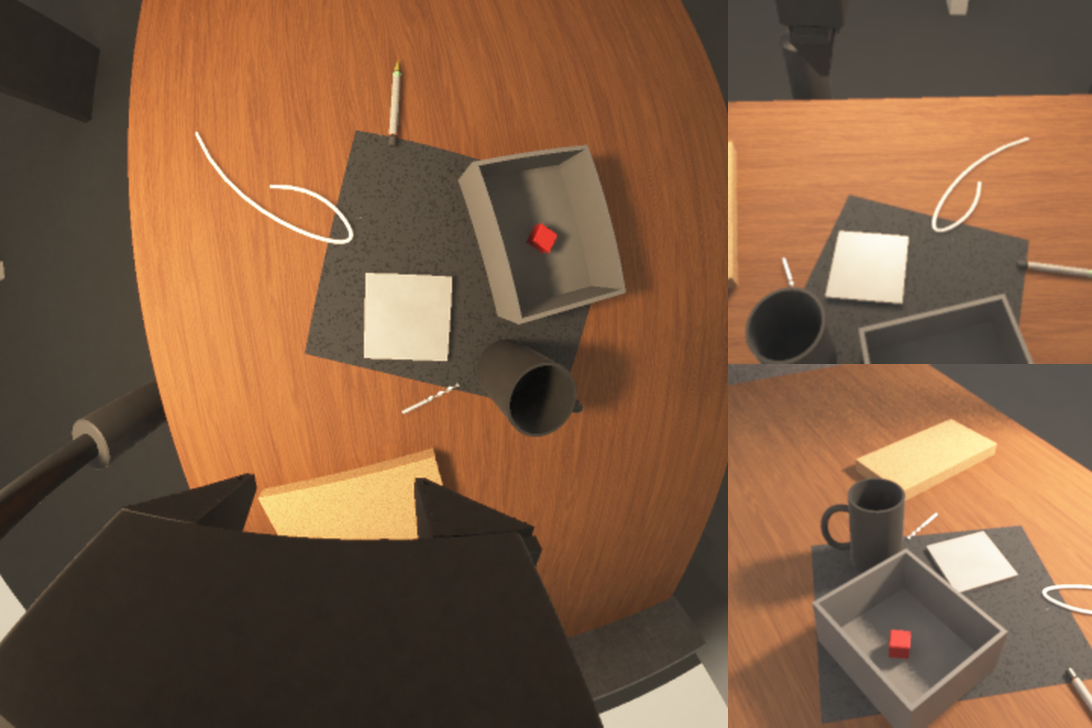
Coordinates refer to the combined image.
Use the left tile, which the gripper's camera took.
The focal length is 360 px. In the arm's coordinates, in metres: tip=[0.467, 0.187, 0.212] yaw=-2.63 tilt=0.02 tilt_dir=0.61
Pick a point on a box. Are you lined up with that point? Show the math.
Box: pixel (352, 501)
Where the gripper would land: (369, 338)
Gap right in the picture ~ -0.024 m
Gap up in the picture ~ -0.201 m
Picture right, in the arm's axes = (cos(yaw), sin(yaw)) = (cos(-2.63), sin(-2.63)) = (-0.872, -0.490)
Picture up, in the arm's axes = (-sin(yaw), cos(yaw)) = (0.490, -0.872)
Move = gap right * picture right + gap up * picture up = -0.024 * (-0.872, -0.490) + (-0.201) * (0.490, -0.872) = (-0.078, 0.187) m
Goal = tip + move = (0.467, 0.187) + (-0.078, 0.187) = (0.389, 0.374) m
Distance to move = sqrt((-0.078)**2 + 0.187**2) = 0.203 m
Lined up (within 0.02 m)? 0.203 >= 0.02, so no
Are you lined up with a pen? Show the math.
Pen: pixel (395, 106)
Where the gripper would land: (369, 338)
Gap right in the picture ~ 0.034 m
Gap up in the picture ~ 0.264 m
Picture right, in the arm's axes = (cos(yaw), sin(yaw)) = (cos(-2.63), sin(-2.63)) = (-0.872, -0.490)
Picture up, in the arm's axes = (-sin(yaw), cos(yaw)) = (0.490, -0.872)
Move = gap right * picture right + gap up * picture up = 0.034 * (-0.872, -0.490) + 0.264 * (0.490, -0.872) = (0.100, -0.247) m
Goal = tip + move = (0.467, 0.187) + (0.100, -0.247) = (0.567, -0.060) m
Distance to move = sqrt(0.100**2 + (-0.247)**2) = 0.266 m
Lined up (within 0.02 m)? 0.266 >= 0.02, so no
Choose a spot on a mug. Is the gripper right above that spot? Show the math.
Mug: pixel (532, 393)
Where the gripper would land: (369, 338)
Gap right in the picture ~ 0.184 m
Gap up in the picture ~ -0.057 m
Picture right, in the arm's axes = (cos(yaw), sin(yaw)) = (cos(-2.63), sin(-2.63)) = (-0.872, -0.490)
Picture up, in the arm's axes = (-sin(yaw), cos(yaw)) = (0.490, -0.872)
Move = gap right * picture right + gap up * picture up = 0.184 * (-0.872, -0.490) + (-0.057) * (0.490, -0.872) = (-0.188, -0.040) m
Goal = tip + move = (0.467, 0.187) + (-0.188, -0.040) = (0.279, 0.147) m
Distance to move = sqrt((-0.188)**2 + (-0.040)**2) = 0.192 m
Lined up (within 0.02 m)? 0.192 >= 0.02, so no
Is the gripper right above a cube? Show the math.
Cube: pixel (541, 239)
Where the gripper would land: (369, 338)
Gap right in the picture ~ 0.188 m
Gap up in the picture ~ 0.114 m
Picture right, in the arm's axes = (cos(yaw), sin(yaw)) = (cos(-2.63), sin(-2.63)) = (-0.872, -0.490)
Picture up, in the arm's axes = (-sin(yaw), cos(yaw)) = (0.490, -0.872)
Move = gap right * picture right + gap up * picture up = 0.188 * (-0.872, -0.490) + 0.114 * (0.490, -0.872) = (-0.108, -0.192) m
Goal = tip + move = (0.467, 0.187) + (-0.108, -0.192) = (0.359, -0.005) m
Distance to move = sqrt((-0.108)**2 + (-0.192)**2) = 0.220 m
Lined up (within 0.02 m)? 0.220 >= 0.02, so no
